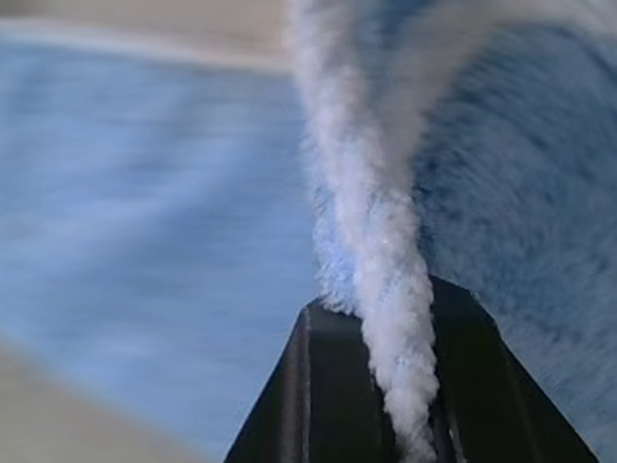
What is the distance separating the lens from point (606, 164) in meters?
0.111

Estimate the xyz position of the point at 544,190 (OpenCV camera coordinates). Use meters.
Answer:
(0.034, -0.006, 0.109)

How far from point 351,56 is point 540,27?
0.037 m

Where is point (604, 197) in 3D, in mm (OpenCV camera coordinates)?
(43, -5, 111)

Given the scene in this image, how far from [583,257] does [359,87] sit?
48 millimetres

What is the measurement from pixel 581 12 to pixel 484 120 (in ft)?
0.073

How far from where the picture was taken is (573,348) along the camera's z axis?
10.6 centimetres

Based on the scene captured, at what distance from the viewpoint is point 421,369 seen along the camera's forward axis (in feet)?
0.223

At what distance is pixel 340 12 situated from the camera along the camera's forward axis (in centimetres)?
8.6

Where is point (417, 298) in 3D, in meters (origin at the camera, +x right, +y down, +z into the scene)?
(0.010, 0.006, 0.072)

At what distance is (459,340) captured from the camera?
71 millimetres

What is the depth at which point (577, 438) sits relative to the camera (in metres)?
0.066

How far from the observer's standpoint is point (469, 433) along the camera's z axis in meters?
0.063

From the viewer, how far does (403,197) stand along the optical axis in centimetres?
7.7

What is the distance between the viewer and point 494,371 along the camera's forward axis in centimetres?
6.9
